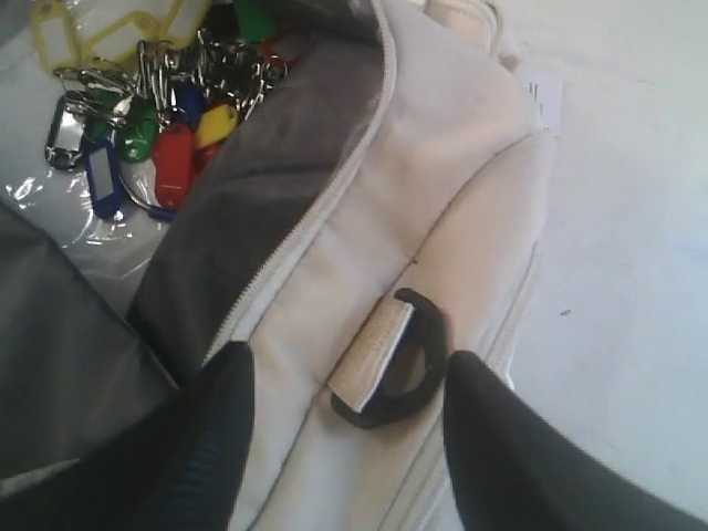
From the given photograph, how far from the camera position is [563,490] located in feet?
0.228

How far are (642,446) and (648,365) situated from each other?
0.050 meters

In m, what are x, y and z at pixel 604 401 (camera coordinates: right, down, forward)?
(0.159, 0.100, 0.347)

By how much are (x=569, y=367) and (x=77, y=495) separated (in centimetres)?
33.9

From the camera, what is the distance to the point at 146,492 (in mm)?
64

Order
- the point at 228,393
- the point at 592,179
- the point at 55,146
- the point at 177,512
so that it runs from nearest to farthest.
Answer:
the point at 177,512
the point at 228,393
the point at 55,146
the point at 592,179

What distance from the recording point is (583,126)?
1.303 feet

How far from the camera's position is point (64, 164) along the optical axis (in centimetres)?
31.5

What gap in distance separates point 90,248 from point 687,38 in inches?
17.65

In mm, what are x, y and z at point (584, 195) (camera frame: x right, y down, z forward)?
(162, -33, 383)

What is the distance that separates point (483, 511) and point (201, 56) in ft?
1.004

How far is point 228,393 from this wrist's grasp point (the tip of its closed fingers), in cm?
3.4

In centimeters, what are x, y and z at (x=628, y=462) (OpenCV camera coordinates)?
(17.0, 13.6, 33.8)

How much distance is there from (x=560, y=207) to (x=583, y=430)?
0.480 feet

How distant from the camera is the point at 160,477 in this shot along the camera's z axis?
0.223 ft

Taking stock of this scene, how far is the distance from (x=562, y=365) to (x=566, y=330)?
2.3 cm

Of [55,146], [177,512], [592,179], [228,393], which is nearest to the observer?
[177,512]

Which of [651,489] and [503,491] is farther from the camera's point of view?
[651,489]

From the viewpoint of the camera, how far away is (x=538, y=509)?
0.224ft

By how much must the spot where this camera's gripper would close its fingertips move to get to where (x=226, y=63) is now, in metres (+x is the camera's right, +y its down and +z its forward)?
(-0.076, -0.140, 0.211)

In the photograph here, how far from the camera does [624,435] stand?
1.123 feet

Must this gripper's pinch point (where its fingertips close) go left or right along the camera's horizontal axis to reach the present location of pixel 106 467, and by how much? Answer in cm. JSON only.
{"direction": "left", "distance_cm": 3.1}

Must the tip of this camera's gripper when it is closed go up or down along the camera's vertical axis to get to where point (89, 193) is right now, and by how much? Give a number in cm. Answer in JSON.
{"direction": "up", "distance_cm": 6.0}

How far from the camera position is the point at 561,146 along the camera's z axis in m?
0.392

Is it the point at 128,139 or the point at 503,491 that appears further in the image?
the point at 128,139

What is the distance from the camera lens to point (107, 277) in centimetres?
30.1

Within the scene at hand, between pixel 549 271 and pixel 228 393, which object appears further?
pixel 549 271
